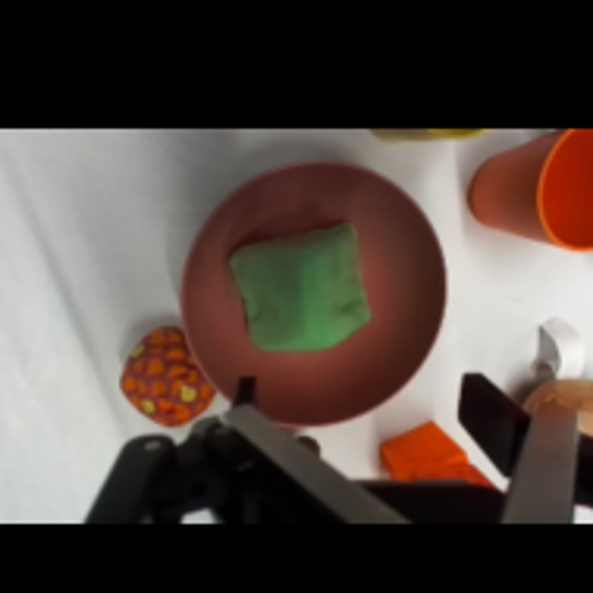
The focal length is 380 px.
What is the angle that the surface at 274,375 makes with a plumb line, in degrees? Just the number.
34
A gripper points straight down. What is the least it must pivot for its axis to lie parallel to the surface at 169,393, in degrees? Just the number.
88
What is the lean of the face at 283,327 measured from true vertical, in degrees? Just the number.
54
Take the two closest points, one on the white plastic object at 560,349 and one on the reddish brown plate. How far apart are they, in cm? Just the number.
14.2
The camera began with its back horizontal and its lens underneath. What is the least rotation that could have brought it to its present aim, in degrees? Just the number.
16
